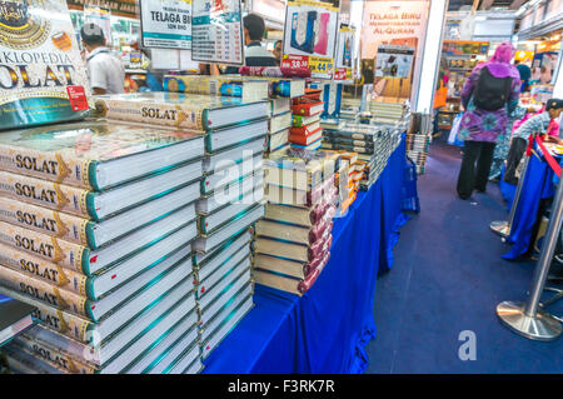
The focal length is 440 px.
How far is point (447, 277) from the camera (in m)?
2.821
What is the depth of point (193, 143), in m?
0.868
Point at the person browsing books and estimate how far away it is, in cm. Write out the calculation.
Position in the image: (486, 116)
Edges: (464, 199), (506, 41)
Size in pixels = √((506 − 464)² + (199 − 41)²) = 163 px
Actual size ≈ 145.3 cm
Depth = focal length × actual size ÷ size in pixels = 440 × 145.3 ÷ 163 = 392.2 cm
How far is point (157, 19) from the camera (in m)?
1.427
